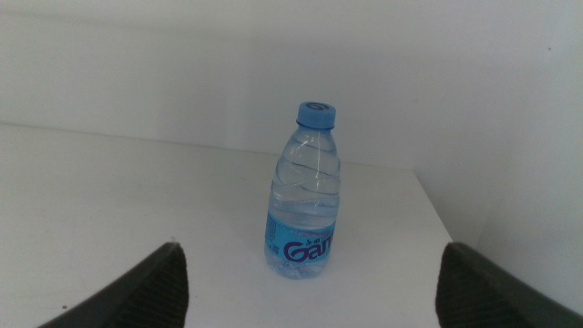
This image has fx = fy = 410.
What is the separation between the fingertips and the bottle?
roughly 23.5 centimeters
